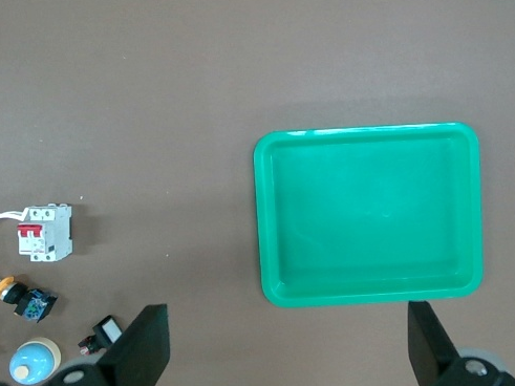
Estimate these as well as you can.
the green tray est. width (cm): 32.9
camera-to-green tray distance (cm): 62.6
